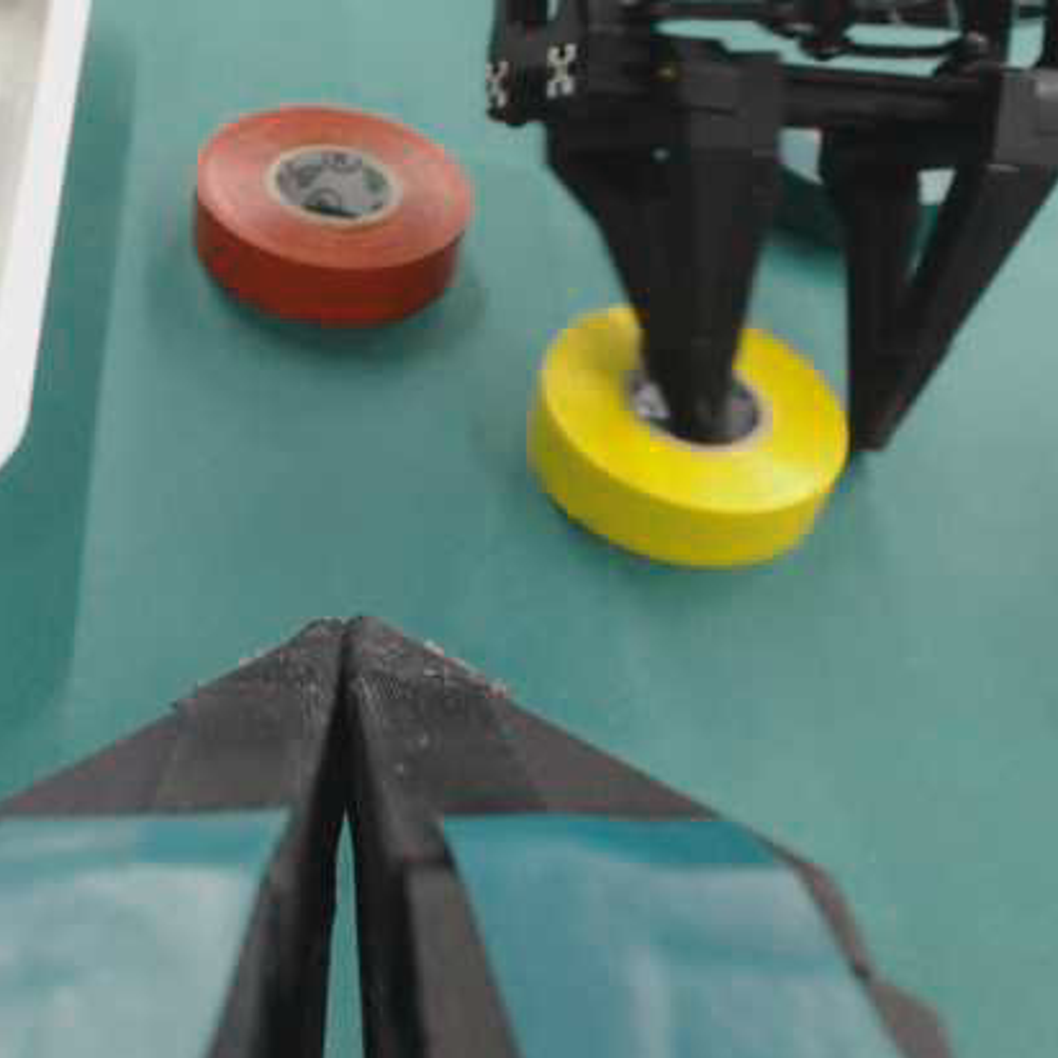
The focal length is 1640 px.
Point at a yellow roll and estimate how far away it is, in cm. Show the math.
Position in the image: (630, 473)
Edges: (530, 416), (844, 469)
Size in the image = √((844 − 530)² + (469 − 416)²) = 318 px
Real size ≈ 7.5 cm
Depth = focal length × real size / size in the image = 1640 × 7.5 / 318 = 38.7 cm
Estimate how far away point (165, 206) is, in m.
0.459
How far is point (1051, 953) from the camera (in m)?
0.322
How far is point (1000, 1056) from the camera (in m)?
0.305
